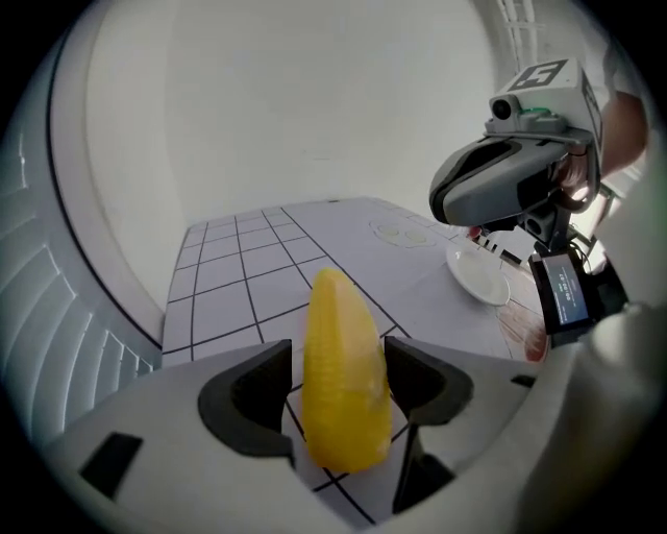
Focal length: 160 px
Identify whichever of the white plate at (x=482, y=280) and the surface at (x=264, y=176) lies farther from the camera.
the surface at (x=264, y=176)
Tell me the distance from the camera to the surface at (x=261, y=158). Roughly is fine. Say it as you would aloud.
three hundred millimetres
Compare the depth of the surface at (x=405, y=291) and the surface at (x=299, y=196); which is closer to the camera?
the surface at (x=405, y=291)
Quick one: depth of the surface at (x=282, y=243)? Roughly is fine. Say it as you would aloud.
two hundred forty-five millimetres
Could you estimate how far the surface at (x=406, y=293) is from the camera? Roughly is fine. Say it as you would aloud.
one hundred eighty millimetres
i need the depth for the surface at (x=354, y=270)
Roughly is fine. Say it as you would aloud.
two hundred six millimetres
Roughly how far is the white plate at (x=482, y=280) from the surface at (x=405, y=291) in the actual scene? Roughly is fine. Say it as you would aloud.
one hundred sixty-one millimetres
